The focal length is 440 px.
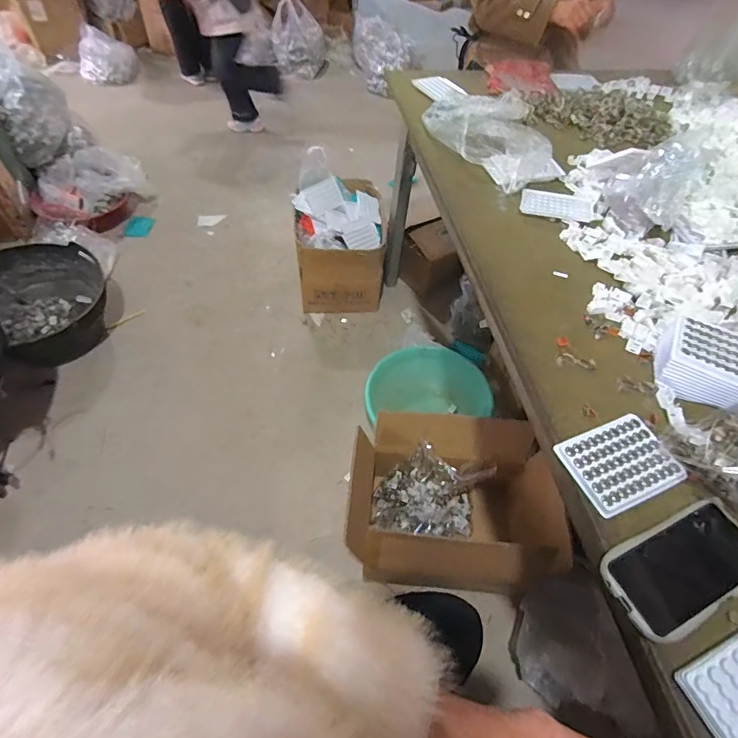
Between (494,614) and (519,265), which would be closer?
(519,265)

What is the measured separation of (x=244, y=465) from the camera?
1256 millimetres

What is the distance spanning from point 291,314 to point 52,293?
0.784 meters

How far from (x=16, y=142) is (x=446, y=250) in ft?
5.587

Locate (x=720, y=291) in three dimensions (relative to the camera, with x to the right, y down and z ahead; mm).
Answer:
(549, -122, 685)

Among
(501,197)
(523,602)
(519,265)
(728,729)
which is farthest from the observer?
(523,602)

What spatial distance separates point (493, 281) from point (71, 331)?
1.228 meters

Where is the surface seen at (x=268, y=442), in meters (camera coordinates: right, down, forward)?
(-0.295, 0.218, 1.288)

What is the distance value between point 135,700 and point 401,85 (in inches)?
52.01

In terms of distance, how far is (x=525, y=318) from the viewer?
25.78 inches

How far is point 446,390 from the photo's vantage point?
1401 mm

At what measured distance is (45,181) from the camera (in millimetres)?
1830

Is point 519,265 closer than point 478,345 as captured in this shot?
Yes

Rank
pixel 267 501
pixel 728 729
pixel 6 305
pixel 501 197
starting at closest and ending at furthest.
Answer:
1. pixel 728 729
2. pixel 501 197
3. pixel 267 501
4. pixel 6 305

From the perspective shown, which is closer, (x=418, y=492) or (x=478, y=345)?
(x=418, y=492)

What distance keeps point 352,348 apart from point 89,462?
86.3 cm

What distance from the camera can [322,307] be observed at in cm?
156.1

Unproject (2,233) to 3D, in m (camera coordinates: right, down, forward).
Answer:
(-1.385, -0.514, 1.655)

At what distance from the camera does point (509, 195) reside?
84.8 cm

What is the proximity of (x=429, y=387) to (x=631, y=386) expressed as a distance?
83.9cm

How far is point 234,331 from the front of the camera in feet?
5.094

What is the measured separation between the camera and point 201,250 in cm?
178.9

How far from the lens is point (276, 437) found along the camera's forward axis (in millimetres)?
1299
